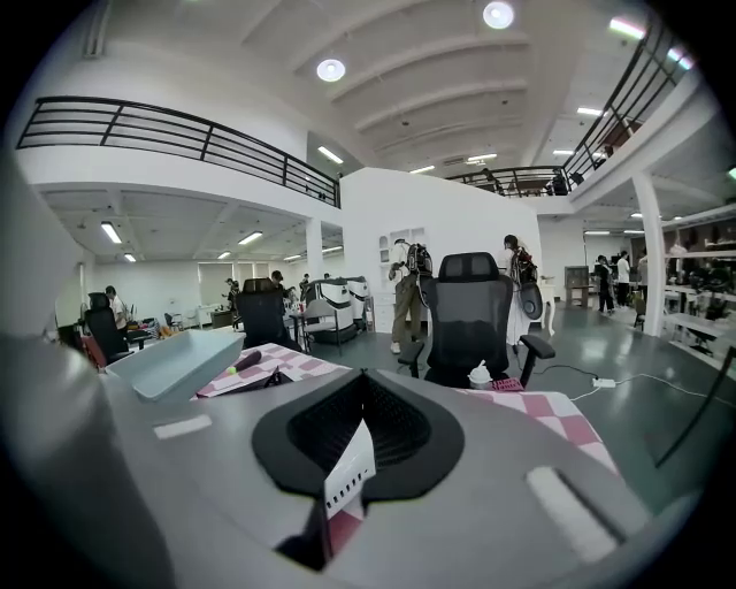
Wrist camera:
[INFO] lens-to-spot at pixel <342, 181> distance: 408 cm.
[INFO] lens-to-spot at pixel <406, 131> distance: 482 cm.
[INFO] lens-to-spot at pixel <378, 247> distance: 358 cm.
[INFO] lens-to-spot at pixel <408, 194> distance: 325 cm.
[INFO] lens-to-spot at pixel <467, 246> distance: 279 cm.
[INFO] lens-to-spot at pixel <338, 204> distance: 436 cm.
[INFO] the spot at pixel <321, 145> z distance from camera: 415 cm.
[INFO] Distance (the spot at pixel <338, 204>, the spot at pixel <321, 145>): 203 cm.
